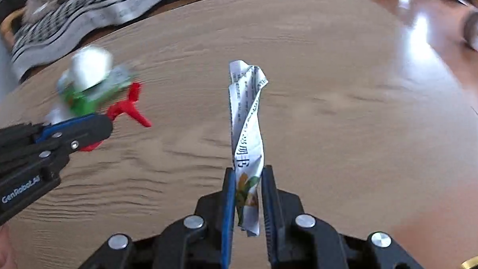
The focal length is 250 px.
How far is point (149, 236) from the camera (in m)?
0.199
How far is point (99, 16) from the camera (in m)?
0.863
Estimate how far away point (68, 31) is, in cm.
85.4
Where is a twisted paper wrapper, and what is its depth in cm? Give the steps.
Position in the image: (248, 118)
Opposite edges: (231, 148), (263, 149)
Size in pixels = √((263 − 231)² + (149 − 148)²) = 32 px
Physical size ≈ 1.6 cm
Depth = focal length × physical size / size in pixels = 250 × 1.6 / 32 = 12.5 cm
